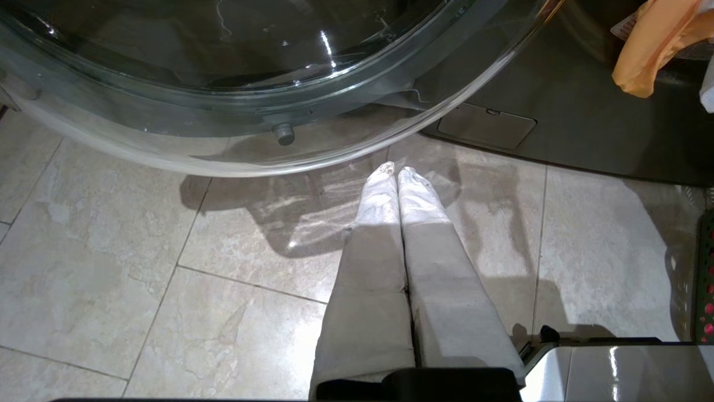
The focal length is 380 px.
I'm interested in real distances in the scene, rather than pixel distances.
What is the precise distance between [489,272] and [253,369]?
1.508 feet

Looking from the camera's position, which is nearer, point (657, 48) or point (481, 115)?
point (657, 48)

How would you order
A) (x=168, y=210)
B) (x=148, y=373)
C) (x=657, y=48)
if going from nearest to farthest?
(x=657, y=48), (x=148, y=373), (x=168, y=210)

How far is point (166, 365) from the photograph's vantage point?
0.64 meters

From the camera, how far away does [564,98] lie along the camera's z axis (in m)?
0.60

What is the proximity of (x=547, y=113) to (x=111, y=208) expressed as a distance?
82.0 centimetres

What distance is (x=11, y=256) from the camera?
701 millimetres

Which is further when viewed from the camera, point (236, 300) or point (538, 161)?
point (538, 161)

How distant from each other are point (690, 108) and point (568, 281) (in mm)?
345

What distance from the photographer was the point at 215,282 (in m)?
0.69

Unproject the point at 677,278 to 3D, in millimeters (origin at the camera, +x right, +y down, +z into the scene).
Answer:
(615, 150, 708)

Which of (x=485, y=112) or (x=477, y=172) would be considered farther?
(x=477, y=172)

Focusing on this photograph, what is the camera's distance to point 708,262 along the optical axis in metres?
0.68

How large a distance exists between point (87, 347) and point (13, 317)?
150mm

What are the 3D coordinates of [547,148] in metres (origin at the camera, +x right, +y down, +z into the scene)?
(0.372, -0.103, 0.735)

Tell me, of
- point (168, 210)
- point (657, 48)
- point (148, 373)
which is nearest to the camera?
point (657, 48)

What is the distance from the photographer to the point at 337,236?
73.4 cm

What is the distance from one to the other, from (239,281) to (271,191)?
0.600 ft

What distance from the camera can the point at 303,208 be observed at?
750mm

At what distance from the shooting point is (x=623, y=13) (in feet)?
1.58

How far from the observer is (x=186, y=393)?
24.67 inches

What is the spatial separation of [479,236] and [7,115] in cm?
99.6

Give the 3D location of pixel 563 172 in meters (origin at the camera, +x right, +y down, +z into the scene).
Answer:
(0.434, -0.061, 0.788)
